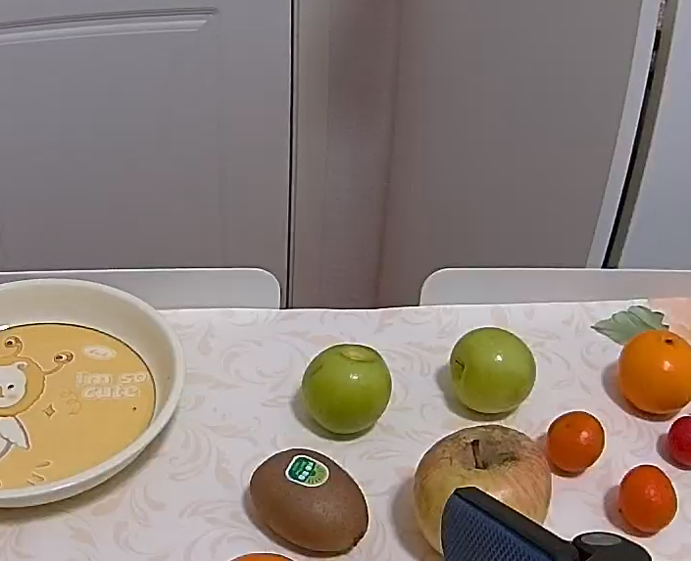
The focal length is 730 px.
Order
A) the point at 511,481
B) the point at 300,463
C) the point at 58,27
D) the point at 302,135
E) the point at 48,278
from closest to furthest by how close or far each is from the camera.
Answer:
the point at 511,481
the point at 300,463
the point at 48,278
the point at 58,27
the point at 302,135

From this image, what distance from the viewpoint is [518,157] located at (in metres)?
0.81

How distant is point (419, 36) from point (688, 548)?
967mm

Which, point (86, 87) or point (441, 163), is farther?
point (86, 87)

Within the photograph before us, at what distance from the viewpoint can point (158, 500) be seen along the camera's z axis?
0.38 metres

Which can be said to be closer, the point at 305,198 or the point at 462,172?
the point at 462,172

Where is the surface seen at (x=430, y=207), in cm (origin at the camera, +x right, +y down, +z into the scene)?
(13.9, -11.8, 116.8)

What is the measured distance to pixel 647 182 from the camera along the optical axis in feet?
1.99

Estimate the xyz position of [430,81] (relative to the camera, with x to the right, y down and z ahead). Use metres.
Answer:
(0.142, -0.314, 1.126)

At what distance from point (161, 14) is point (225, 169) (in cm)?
33.6

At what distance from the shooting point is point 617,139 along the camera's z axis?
0.58m

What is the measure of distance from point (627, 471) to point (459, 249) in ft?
2.08

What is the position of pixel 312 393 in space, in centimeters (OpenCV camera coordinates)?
(-1.9, 6.5, 42.2)

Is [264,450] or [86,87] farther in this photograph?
[86,87]

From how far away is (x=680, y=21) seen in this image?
0.53m

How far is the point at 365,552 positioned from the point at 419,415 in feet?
0.38

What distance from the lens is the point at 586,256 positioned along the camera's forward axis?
64.9 centimetres

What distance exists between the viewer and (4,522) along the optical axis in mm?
350

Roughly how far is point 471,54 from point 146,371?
0.66 m

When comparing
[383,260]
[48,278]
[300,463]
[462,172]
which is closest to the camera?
[300,463]

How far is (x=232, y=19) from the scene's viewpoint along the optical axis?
49.19 inches

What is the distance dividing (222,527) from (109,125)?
3.655 feet

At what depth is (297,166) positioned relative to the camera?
4.696 feet
